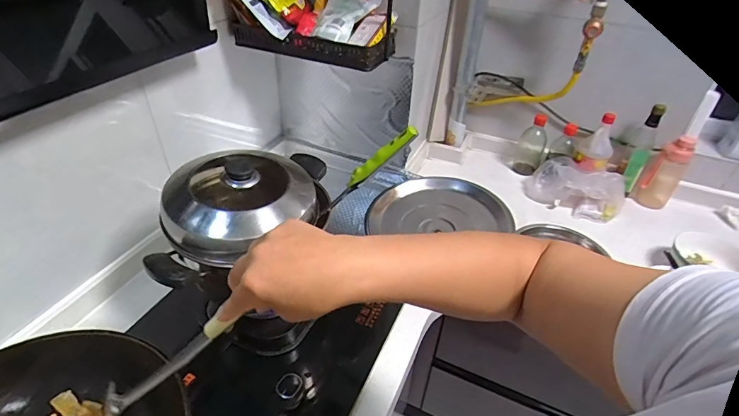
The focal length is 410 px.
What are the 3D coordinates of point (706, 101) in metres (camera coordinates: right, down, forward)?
(0.955, -0.302, 1.158)

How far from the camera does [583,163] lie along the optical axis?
1254 millimetres

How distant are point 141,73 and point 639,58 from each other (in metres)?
1.20

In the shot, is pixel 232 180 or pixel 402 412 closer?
pixel 232 180

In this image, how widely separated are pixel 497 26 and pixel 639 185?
2.141 feet

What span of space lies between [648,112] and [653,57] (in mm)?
232

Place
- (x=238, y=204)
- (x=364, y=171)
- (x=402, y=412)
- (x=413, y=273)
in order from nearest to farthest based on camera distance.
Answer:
1. (x=413, y=273)
2. (x=364, y=171)
3. (x=238, y=204)
4. (x=402, y=412)

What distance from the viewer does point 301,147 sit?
1480 mm

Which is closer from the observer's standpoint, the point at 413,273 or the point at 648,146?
the point at 413,273

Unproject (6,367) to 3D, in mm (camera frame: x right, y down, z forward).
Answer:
(-501, 220, 563)

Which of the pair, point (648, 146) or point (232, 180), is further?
point (648, 146)

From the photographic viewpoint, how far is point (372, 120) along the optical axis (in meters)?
1.33

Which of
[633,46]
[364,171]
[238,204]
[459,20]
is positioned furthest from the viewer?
[459,20]

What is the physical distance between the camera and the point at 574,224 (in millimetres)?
1210

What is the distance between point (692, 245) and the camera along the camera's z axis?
1.01m

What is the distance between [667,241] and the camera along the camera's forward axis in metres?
1.07

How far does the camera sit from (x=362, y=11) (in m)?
1.03

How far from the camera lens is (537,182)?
1.30 meters

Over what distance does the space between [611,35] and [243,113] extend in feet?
3.40

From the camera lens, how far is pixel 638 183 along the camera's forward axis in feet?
4.02

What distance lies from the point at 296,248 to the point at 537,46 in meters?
1.27

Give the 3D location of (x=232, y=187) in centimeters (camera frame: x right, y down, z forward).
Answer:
(-22.9, -3.4, 68.4)

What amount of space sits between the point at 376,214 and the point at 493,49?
0.71 m
